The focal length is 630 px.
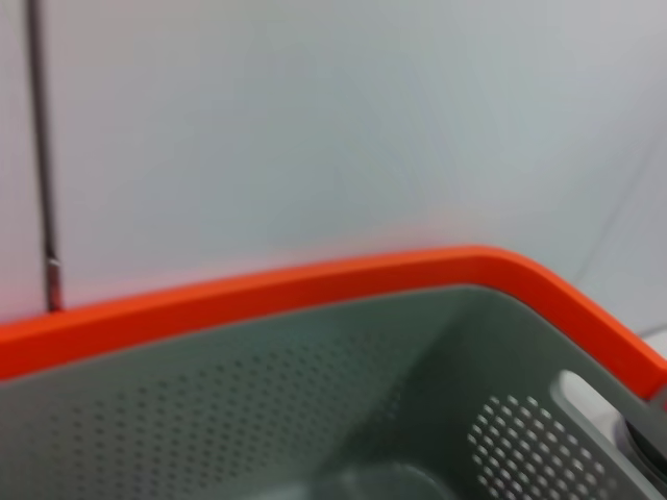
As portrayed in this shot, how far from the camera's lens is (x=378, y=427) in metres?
0.436

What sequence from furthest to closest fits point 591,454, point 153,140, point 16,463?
point 591,454
point 16,463
point 153,140

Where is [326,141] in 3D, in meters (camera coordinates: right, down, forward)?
(0.000, -0.052, 0.289)

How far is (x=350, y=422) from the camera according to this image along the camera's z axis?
0.417 m

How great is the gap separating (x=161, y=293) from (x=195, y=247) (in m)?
0.027

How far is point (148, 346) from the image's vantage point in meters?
0.293

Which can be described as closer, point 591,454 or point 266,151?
point 266,151

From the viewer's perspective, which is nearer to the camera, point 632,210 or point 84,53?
point 84,53

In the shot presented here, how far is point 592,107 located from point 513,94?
0.073m

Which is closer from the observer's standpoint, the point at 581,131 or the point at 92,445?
the point at 92,445

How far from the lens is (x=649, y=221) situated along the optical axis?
50.8 centimetres

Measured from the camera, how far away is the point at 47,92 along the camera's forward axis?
0.218 m

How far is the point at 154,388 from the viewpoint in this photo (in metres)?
0.310

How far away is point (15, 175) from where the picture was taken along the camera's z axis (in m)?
0.230

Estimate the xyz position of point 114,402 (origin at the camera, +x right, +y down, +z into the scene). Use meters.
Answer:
(-0.100, 0.070, 0.302)

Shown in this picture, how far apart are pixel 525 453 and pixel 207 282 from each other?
0.229 meters

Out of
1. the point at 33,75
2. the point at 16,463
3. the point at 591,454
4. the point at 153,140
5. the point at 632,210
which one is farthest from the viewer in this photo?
the point at 632,210

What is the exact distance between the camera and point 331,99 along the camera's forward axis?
27.7 cm

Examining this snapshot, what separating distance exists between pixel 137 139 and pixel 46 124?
3.2 centimetres

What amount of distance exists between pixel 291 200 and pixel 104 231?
86 millimetres

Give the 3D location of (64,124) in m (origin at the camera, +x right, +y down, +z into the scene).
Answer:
(-0.092, -0.046, 0.226)

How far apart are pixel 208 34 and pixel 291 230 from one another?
0.108 m

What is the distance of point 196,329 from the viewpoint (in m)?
0.302
